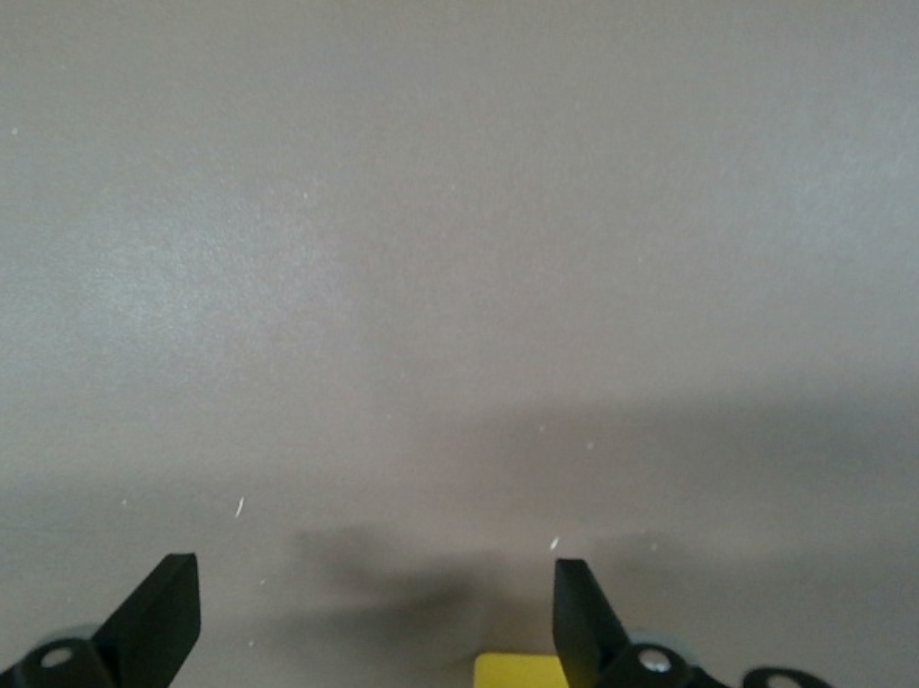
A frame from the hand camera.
Where does the yellow block seen at (517, 687) sit laterally compared with the fingertips (cm)?
Answer:
3.7 centimetres to the right.
My hand camera: how far up or down to the yellow block seen at (517, 687) from my aim (cm)?
Answer:
Go 3.3 centimetres down.
